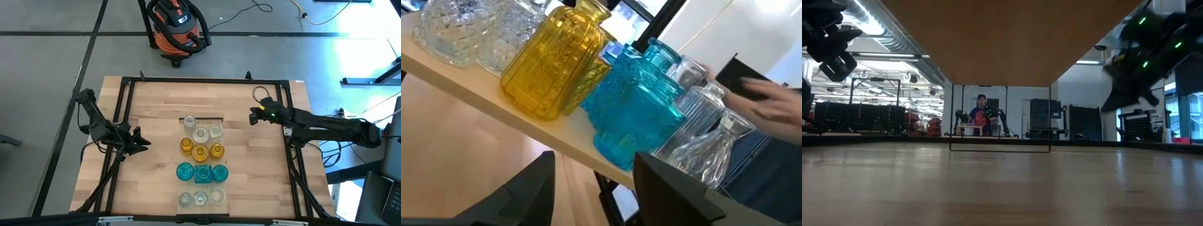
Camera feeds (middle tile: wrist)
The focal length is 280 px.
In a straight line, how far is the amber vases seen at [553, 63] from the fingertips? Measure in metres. 0.153 m.
